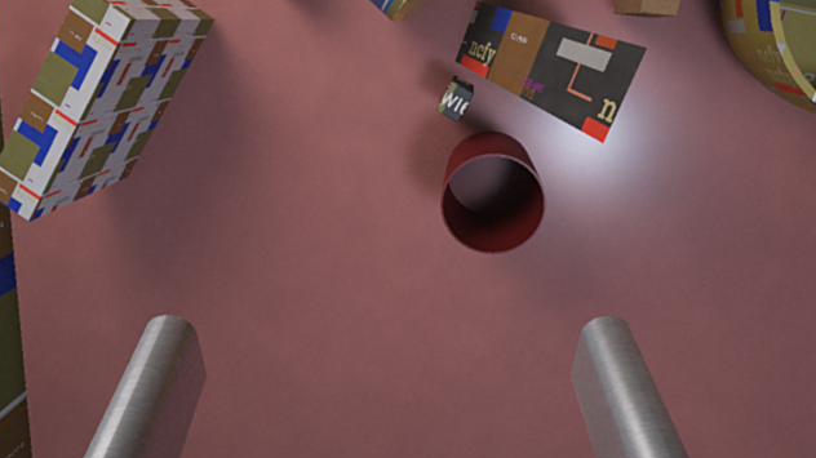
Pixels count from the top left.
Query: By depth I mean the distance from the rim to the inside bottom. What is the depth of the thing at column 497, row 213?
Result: 8.4cm
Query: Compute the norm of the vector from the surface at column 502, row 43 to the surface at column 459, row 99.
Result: 4.7cm
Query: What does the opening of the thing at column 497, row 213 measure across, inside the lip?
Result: 6.6cm
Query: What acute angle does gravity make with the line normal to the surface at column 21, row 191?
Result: 0°
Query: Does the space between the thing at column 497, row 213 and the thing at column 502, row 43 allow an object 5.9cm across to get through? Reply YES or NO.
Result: NO
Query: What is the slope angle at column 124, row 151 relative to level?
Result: 90°
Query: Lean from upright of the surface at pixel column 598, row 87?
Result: 23°
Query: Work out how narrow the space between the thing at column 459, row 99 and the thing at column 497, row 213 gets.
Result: 2.0cm
